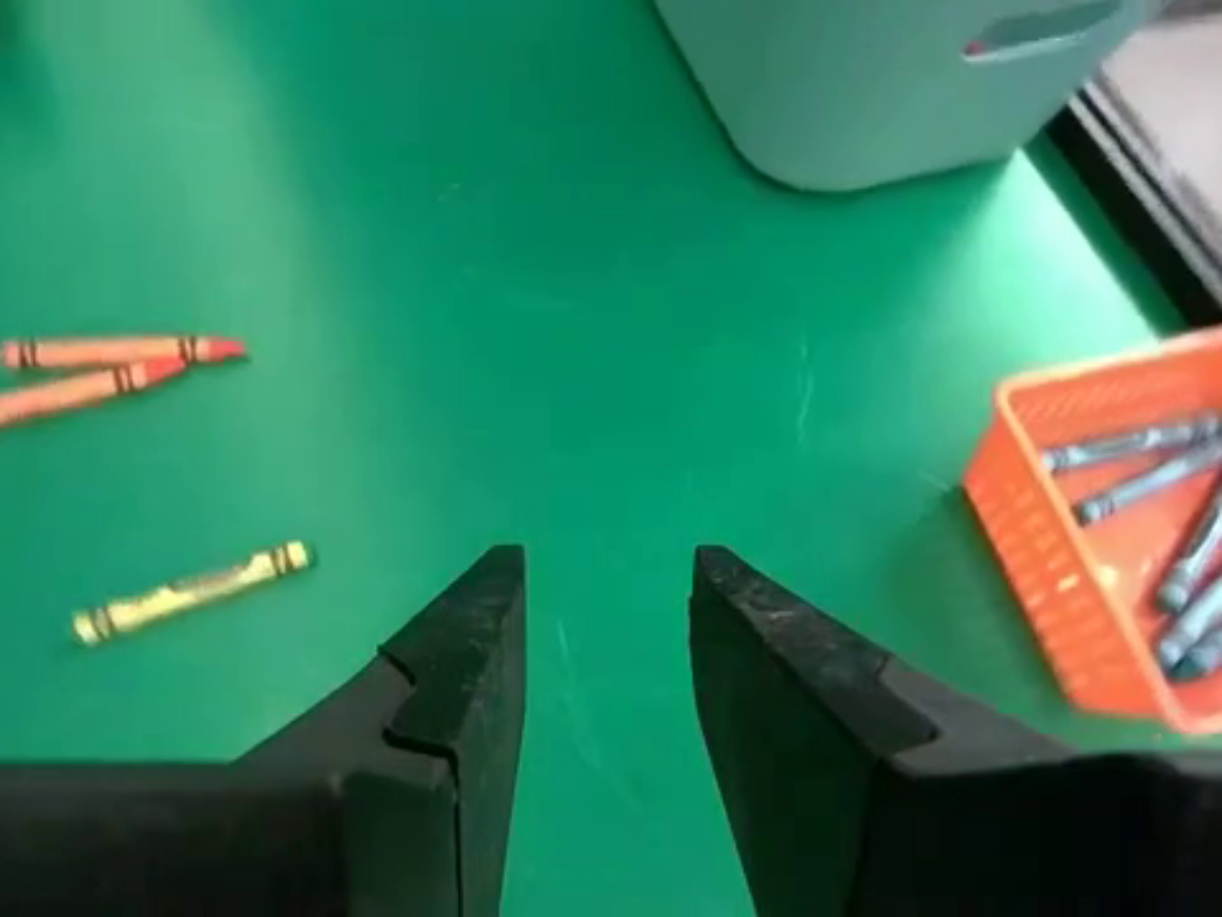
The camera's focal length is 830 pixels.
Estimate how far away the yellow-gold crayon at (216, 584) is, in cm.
27.2
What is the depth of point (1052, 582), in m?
0.26
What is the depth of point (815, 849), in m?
0.07
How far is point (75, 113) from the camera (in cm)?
37.9
